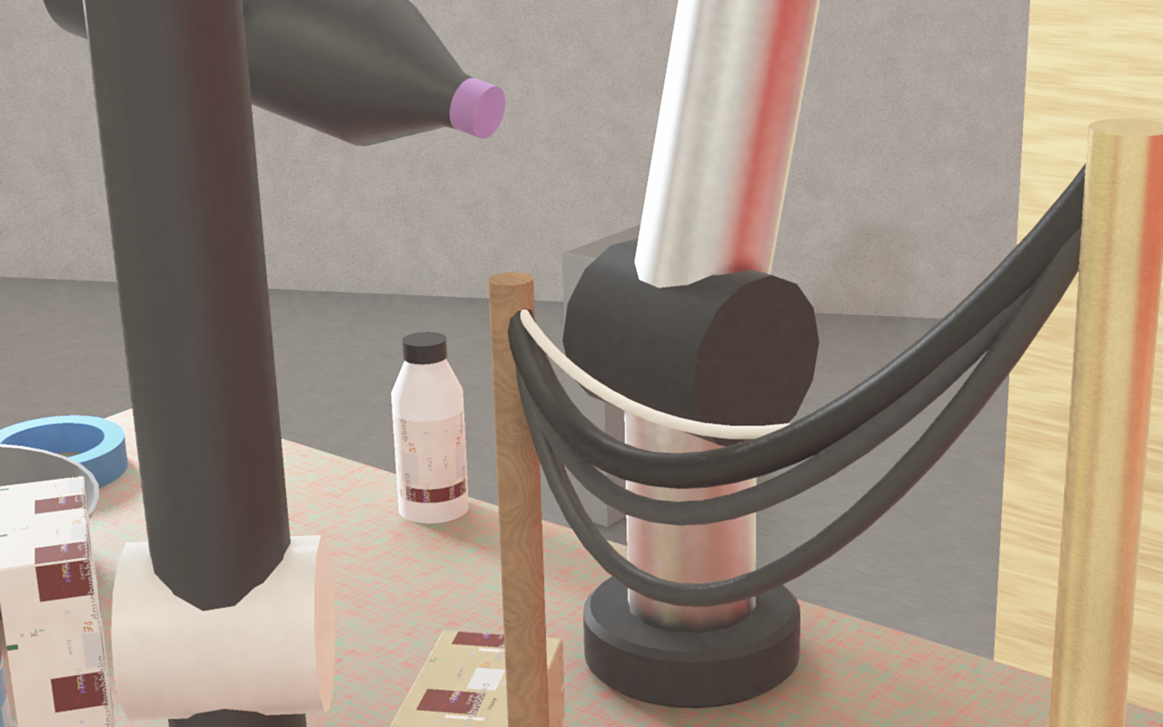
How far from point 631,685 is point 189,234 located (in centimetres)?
41.3

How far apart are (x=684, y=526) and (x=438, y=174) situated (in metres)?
3.74

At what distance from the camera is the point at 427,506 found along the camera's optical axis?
126.1 centimetres

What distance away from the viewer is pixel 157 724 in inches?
40.24

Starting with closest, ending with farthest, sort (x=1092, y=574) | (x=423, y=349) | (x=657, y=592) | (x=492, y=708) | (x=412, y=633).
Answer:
(x=1092, y=574) < (x=657, y=592) < (x=492, y=708) < (x=412, y=633) < (x=423, y=349)

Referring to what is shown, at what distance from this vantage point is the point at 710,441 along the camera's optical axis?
974mm

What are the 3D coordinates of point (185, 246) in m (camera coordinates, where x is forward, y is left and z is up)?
(0.740, 0.158, 0.047)

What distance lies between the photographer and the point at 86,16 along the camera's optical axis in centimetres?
72.4

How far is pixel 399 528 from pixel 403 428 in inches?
2.73

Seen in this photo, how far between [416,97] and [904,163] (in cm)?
351.8

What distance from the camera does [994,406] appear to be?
3955 millimetres

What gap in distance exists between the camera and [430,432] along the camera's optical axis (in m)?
1.24

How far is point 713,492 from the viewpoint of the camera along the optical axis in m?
1.01

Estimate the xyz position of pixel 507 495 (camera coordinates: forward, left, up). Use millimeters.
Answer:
(731, 29, -52)

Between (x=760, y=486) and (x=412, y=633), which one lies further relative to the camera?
(x=412, y=633)

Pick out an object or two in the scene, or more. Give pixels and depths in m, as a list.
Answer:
- bottle (350, 69): 1.020 m

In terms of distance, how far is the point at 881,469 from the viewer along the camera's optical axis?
3650 mm
